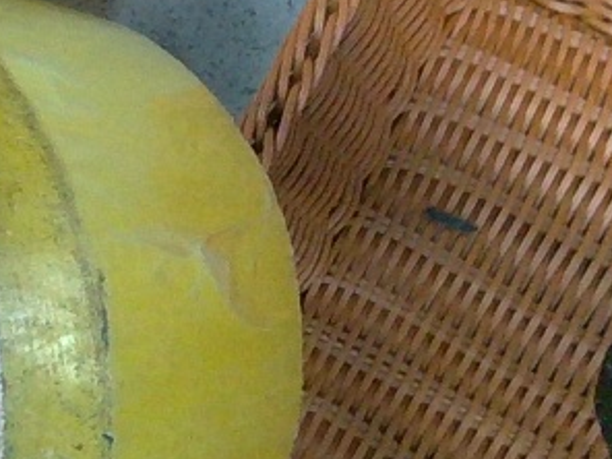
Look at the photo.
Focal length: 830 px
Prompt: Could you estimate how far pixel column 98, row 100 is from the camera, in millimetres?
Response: 92 millimetres

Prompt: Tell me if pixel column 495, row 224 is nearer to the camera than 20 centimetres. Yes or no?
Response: No

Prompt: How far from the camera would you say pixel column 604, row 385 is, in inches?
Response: 4.3 inches

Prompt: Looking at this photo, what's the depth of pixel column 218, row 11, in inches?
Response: 11.9 inches

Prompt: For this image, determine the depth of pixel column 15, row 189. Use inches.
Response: 3.2 inches

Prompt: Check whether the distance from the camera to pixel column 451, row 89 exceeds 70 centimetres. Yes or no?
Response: No

